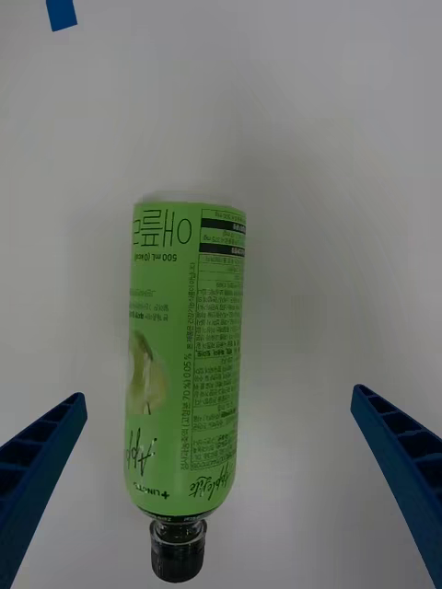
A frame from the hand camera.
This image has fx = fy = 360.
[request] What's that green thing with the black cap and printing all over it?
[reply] A drink bottle
[request] How far does pixel (351, 288) lie from the point of view of this shot?
[reply] 22.8 centimetres
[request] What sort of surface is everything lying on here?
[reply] A plain, whitish surface
[request] Range to the bottle at (189, 369)?
[reply] 17.5 centimetres
[request] What's the as-the-crow-flies distance from the bottle at (189, 369) to pixel (422, 565)?
[reply] 19.7 centimetres
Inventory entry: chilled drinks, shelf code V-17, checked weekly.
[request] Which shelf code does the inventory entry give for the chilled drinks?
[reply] The shelf code for the chilled drinks is V-17.
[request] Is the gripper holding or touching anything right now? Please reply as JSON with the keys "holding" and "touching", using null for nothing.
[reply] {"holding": null, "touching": null}
